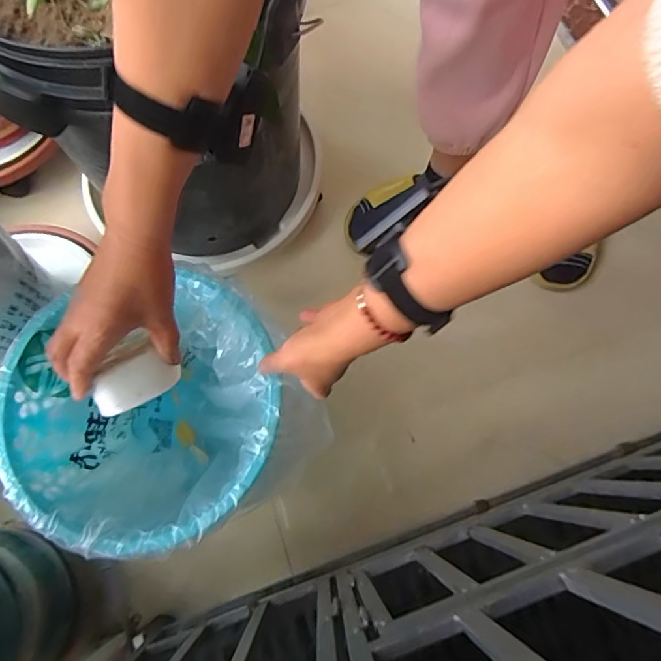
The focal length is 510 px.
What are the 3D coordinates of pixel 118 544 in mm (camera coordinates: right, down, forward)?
(-197, 198, 469)

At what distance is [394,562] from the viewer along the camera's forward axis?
0.55 meters

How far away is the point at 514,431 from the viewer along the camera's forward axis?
0.77 m

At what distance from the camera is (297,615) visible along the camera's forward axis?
55.0cm

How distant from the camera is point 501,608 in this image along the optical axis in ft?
1.09

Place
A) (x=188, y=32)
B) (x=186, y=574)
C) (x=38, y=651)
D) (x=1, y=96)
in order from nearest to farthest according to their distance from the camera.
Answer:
(x=188, y=32)
(x=1, y=96)
(x=38, y=651)
(x=186, y=574)

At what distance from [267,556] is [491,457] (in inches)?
14.12

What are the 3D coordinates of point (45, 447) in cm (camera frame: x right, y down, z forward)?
(-31.4, 12.8, 55.0)

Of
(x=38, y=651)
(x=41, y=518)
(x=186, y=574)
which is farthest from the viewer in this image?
(x=186, y=574)

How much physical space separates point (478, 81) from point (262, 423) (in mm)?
473

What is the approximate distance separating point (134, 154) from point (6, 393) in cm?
32.7

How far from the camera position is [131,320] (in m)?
0.38

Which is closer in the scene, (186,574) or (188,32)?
(188,32)

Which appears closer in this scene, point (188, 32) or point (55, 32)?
point (188, 32)

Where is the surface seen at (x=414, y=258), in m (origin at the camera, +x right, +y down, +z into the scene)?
(0.054, -0.047, 0.332)

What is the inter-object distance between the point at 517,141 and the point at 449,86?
0.41m

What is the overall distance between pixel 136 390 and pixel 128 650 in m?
0.46

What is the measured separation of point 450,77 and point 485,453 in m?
0.51

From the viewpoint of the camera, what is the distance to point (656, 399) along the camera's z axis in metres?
0.80

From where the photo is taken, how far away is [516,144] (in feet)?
0.88

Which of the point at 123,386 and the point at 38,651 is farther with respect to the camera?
the point at 38,651

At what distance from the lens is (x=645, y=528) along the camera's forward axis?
0.36m

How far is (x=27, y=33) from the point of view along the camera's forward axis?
43.0 cm
